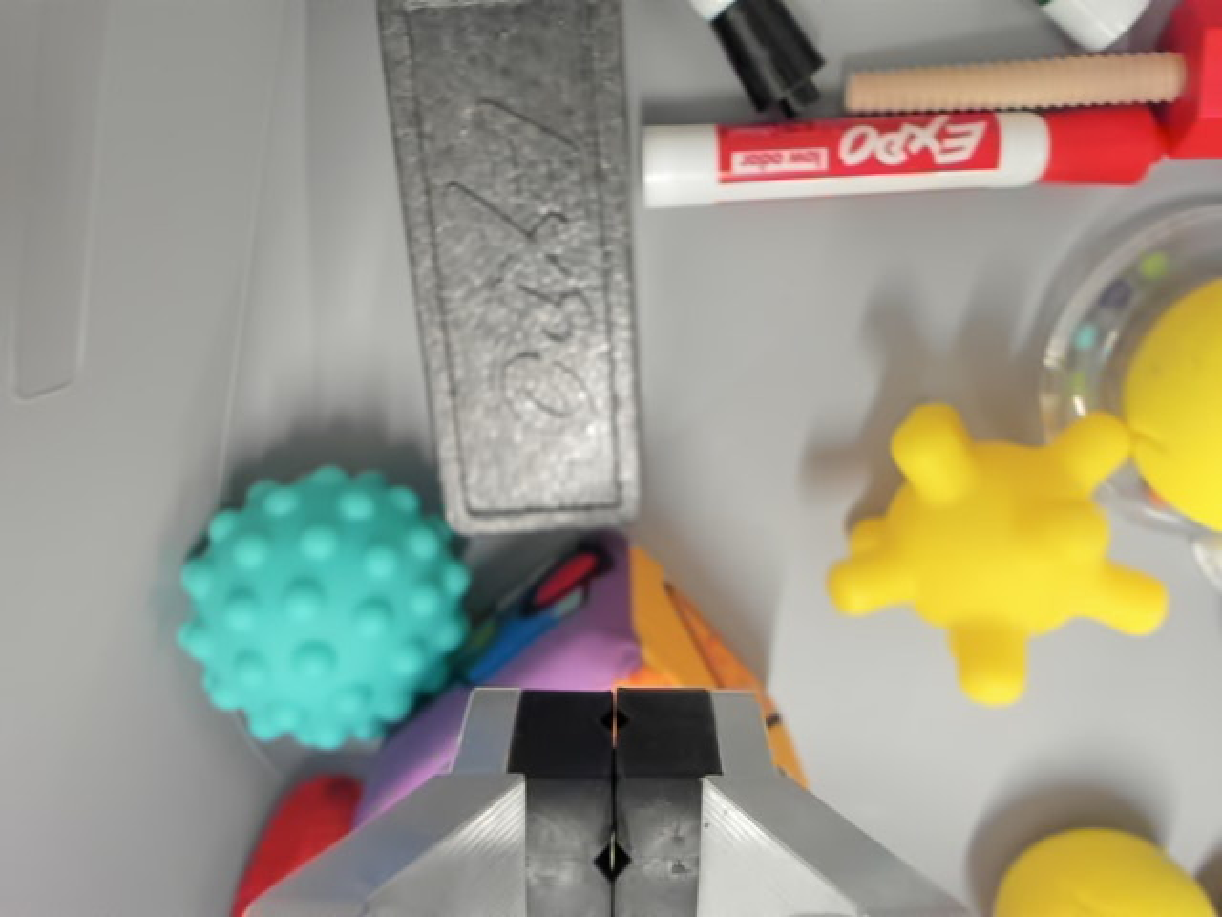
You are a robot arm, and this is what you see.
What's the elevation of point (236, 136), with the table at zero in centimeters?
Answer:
It's 3 cm up.
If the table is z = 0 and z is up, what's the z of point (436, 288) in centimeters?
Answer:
It's 3 cm up.
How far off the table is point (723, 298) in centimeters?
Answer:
Its height is 0 cm.
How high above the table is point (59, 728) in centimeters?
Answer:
It's 7 cm up.
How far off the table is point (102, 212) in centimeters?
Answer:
Its height is 7 cm.
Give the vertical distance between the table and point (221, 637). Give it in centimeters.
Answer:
Its height is 5 cm.
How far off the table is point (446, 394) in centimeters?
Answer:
Its height is 3 cm.
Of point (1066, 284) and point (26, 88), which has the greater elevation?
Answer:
Point (26, 88) is higher.
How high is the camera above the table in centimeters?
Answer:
The camera is at 25 cm.
